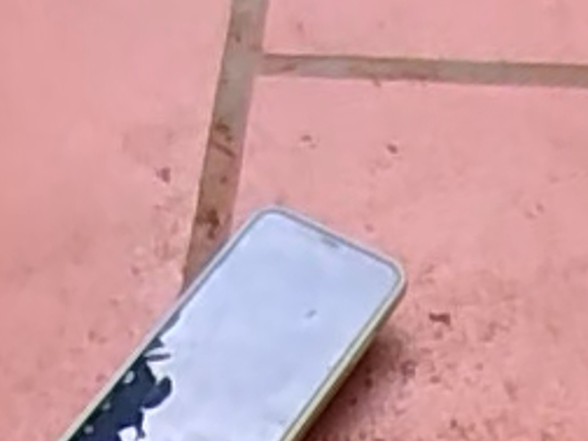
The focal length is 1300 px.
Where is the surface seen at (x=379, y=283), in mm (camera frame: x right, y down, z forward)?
(36, 26, 542)

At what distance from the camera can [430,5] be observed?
2.337 feet

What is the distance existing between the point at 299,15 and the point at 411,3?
66mm

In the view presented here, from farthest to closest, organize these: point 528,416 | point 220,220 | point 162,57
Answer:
point 162,57, point 220,220, point 528,416

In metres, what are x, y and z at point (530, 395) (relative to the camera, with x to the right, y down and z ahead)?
(0.101, 0.075, 0.547)

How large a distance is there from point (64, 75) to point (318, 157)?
14.1 cm

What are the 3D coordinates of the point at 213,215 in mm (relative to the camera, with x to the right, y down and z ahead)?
(-38, -2, 617)

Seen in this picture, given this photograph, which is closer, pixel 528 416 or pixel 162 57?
pixel 528 416

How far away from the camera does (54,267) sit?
1.940ft

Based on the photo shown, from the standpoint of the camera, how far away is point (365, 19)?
2.286 ft

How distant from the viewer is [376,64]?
67.9cm

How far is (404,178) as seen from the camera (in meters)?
0.63

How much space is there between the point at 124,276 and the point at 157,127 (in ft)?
0.31

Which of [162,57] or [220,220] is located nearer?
[220,220]

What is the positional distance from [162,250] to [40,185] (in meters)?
0.07

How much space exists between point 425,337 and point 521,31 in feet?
0.71

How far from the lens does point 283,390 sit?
51.6 cm

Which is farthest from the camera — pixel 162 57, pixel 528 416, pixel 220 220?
pixel 162 57

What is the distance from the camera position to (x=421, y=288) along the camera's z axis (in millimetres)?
583

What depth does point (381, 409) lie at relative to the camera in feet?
1.78

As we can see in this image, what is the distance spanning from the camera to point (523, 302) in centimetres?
57.8

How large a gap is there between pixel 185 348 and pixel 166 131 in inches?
5.87
